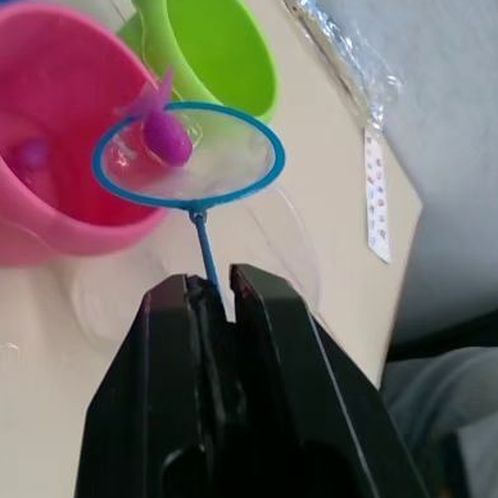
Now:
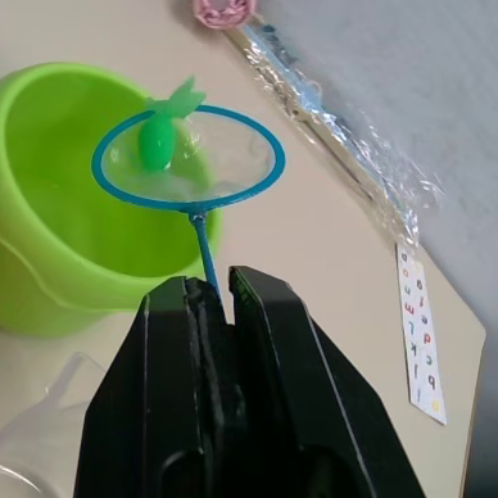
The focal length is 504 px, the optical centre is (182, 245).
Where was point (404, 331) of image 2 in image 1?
[366, 196]
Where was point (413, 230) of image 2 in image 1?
[379, 117]
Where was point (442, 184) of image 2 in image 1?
[403, 80]
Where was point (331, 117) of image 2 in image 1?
[323, 15]
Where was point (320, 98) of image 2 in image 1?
out of view
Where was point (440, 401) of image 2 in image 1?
[387, 247]
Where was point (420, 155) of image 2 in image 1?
[389, 54]
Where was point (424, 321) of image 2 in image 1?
[380, 190]
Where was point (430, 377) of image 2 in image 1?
[381, 231]
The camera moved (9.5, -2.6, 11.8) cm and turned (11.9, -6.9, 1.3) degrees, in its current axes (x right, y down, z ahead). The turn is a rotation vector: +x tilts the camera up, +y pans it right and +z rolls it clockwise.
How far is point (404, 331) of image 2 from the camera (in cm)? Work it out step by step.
In image 1: (366, 196)
Lens distortion: small
Without the rotation = (366, 196) rotated by (-11.9, 6.9, -1.3) degrees = (439, 296)
Disparity in x = 439 - 404 = 35 px
Pixels from centre = 439 - 182 = 257 px
Depth = (focal length * move right - pixels from centre * move ahead) / disparity = (504 * 9.5 - 257 * 11.8) / 35 = (4788 - 3032.6) / 35 = 1755.4 / 35 = 50.2 cm
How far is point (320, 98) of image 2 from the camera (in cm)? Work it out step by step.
In image 1: out of view, so can't triangulate
Depth by eye ~ 59.7 cm
